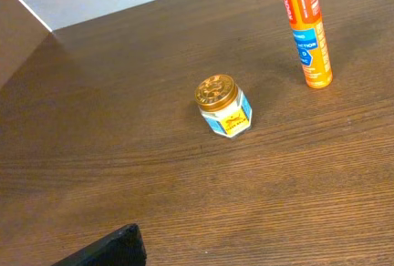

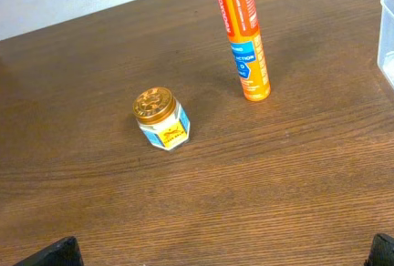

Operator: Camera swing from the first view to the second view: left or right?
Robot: Right.
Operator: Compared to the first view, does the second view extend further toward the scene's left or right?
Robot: Right.
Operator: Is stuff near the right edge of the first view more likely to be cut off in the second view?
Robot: No.
